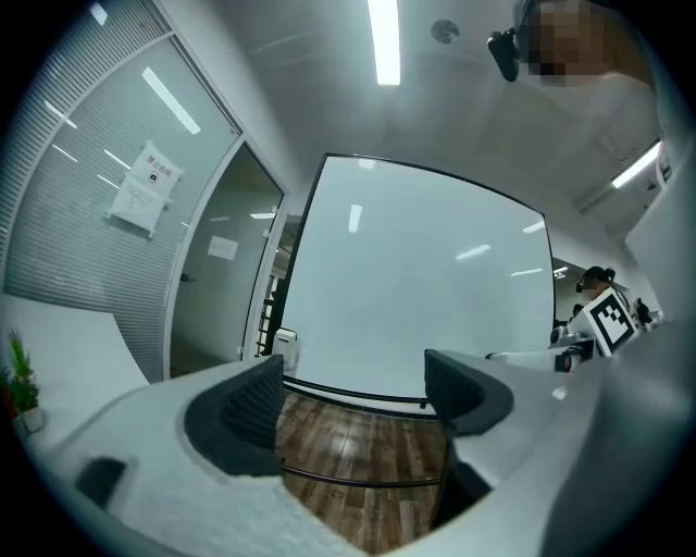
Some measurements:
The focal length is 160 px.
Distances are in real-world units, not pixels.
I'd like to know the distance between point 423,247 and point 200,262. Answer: Approx. 61.3 in.
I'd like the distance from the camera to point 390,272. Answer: Approx. 20.4 in.
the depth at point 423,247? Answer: Approx. 20.8 in.
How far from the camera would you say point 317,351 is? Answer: Approx. 19.0 in.
